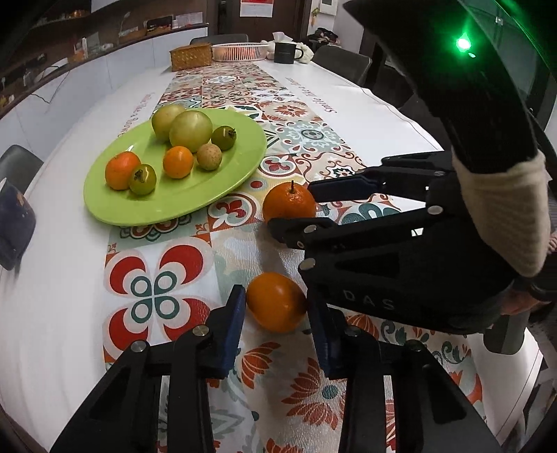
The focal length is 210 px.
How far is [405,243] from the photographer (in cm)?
6.5

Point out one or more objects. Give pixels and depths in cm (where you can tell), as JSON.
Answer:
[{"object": "pink-white basket", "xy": [240, 51]}, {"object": "black mug", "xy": [285, 52], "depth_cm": 61.0}, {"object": "wicker box", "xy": [191, 56]}, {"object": "stemmed mandarin", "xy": [289, 204], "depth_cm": 14.7}, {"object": "green plate", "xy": [181, 206], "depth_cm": 15.6}, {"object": "smooth orange fruit", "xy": [277, 301], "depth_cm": 10.9}]

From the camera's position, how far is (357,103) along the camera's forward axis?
406mm

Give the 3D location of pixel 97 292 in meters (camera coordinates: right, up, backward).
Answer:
(-0.145, -0.045, -0.125)

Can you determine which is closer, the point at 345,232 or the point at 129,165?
the point at 345,232

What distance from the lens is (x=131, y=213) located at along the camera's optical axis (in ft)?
0.491

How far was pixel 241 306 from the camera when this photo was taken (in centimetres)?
10.4

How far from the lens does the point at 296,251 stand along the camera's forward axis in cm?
16.4

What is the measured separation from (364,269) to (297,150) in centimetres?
20.7

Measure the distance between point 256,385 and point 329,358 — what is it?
0.068 meters

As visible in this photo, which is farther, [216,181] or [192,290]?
[216,181]

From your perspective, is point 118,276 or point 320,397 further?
point 118,276

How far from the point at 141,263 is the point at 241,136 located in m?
0.174

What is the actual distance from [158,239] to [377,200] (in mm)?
215

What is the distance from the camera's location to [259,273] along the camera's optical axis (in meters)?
0.151

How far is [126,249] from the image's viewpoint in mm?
150

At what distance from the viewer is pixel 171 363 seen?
0.061 metres

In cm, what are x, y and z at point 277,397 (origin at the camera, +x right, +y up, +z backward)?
(0.1, -9.7, -10.3)
